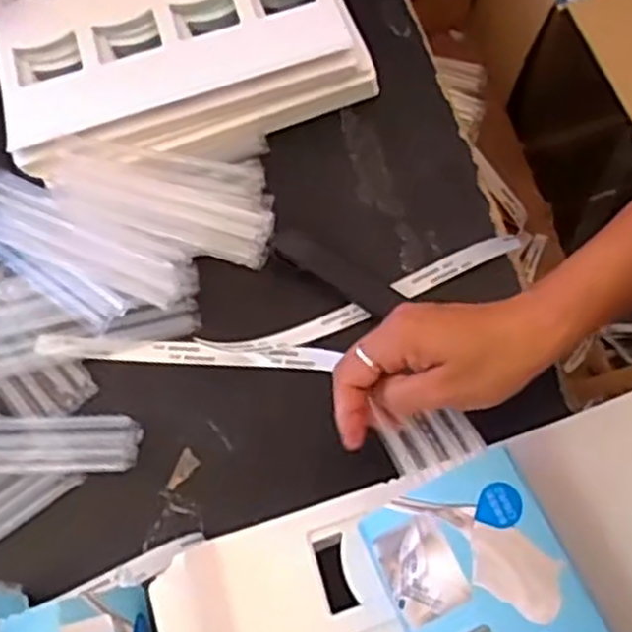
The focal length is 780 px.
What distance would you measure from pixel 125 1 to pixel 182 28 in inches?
2.02

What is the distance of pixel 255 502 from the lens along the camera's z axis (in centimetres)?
53.3

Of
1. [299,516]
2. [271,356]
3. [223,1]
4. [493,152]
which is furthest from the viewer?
[493,152]

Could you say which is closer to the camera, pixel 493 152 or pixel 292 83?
pixel 292 83

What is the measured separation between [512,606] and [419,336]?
0.15 m

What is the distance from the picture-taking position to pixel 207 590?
1.578ft

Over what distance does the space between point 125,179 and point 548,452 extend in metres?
0.35

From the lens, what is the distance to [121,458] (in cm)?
53.7

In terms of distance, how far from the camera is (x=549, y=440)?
0.49m

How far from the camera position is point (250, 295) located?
22.88 inches

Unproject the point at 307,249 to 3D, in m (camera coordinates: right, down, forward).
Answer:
(-0.006, -0.050, 0.577)

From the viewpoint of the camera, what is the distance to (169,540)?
1.734 feet

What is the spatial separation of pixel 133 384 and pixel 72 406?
0.142 ft

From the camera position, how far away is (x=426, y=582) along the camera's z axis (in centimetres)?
42.8

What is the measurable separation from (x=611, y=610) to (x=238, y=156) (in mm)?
415

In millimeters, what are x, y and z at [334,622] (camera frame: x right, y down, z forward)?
(12, 184, 477)

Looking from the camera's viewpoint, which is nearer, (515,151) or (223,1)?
(223,1)

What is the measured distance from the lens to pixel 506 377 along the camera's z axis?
0.41m

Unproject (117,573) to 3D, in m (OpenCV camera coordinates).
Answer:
(-0.127, 0.166, 0.528)

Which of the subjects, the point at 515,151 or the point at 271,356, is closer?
the point at 271,356

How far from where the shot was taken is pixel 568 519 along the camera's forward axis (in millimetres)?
486

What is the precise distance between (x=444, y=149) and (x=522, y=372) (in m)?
0.25

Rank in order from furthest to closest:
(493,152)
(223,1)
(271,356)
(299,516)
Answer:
(493,152) → (223,1) → (271,356) → (299,516)
